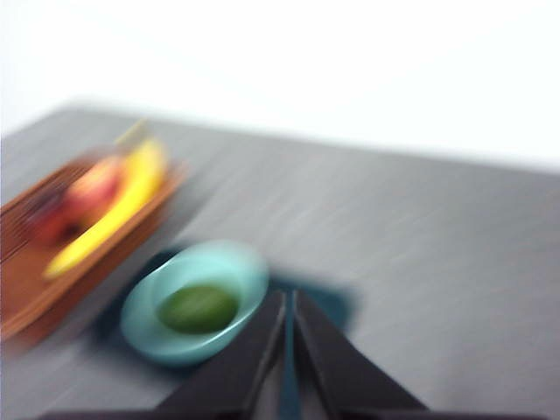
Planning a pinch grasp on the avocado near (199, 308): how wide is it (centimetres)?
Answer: Looks like 4.7 cm.
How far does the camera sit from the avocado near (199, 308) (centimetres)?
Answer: I'd say 38.9 cm.
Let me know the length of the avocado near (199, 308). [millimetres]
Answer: Best guess, 82 mm.
